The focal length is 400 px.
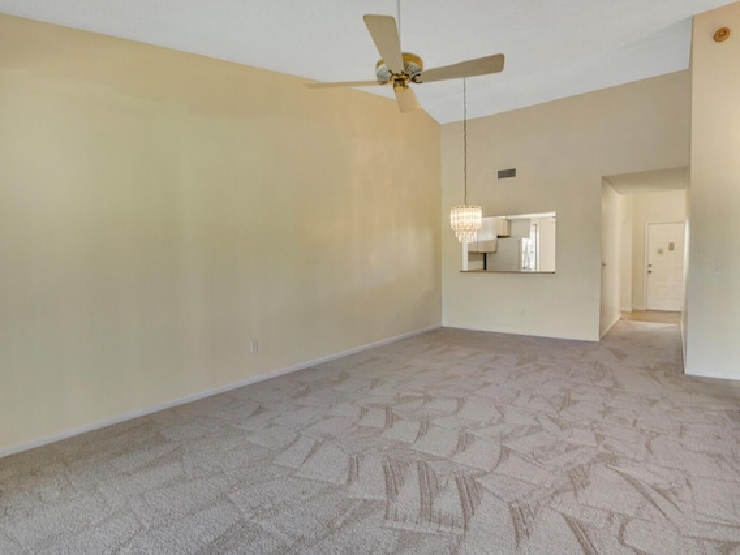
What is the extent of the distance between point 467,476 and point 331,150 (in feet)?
12.8

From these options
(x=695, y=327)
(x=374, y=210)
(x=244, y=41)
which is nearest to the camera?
(x=244, y=41)

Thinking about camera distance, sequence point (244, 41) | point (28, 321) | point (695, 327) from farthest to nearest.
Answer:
1. point (695, 327)
2. point (244, 41)
3. point (28, 321)

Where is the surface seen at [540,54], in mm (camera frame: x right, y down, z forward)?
(1886, -2483, 4518)

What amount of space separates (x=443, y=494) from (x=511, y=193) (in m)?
5.24

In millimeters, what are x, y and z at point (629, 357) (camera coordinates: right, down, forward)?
(3213, 991, 5048)

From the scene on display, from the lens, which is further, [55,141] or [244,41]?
[244,41]

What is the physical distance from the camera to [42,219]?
9.36 feet

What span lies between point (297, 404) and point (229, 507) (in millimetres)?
1471

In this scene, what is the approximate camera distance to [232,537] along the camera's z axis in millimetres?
1883

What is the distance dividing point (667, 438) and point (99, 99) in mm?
4849

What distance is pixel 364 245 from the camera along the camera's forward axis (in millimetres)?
5452

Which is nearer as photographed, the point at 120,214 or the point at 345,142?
the point at 120,214

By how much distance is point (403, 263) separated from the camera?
6.23 metres

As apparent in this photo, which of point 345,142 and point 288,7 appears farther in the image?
point 345,142

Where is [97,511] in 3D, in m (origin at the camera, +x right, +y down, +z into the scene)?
(-1.44, 1.23, 2.11)

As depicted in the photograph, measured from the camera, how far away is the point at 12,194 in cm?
273

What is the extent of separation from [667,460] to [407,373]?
243 centimetres

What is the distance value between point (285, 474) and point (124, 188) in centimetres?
255

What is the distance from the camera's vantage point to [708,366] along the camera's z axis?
13.8 feet

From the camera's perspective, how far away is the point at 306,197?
4670mm

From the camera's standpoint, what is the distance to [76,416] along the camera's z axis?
3.05m

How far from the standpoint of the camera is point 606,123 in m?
5.56
